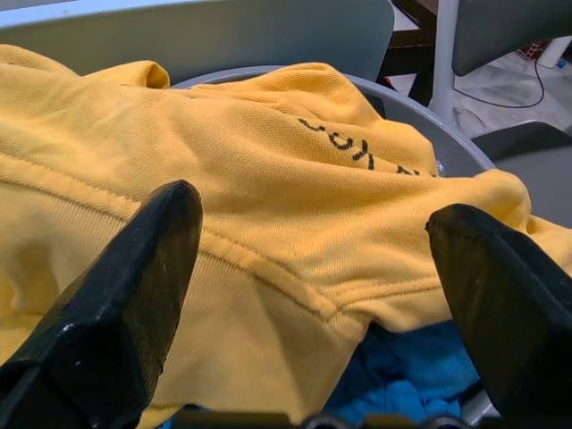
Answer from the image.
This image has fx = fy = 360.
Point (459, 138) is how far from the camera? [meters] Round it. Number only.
0.31
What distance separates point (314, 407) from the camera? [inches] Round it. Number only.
6
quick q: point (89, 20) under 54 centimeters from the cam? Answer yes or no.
yes
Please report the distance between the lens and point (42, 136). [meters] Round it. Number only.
0.15
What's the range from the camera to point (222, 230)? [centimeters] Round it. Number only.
14
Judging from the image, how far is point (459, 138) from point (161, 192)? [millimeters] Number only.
292
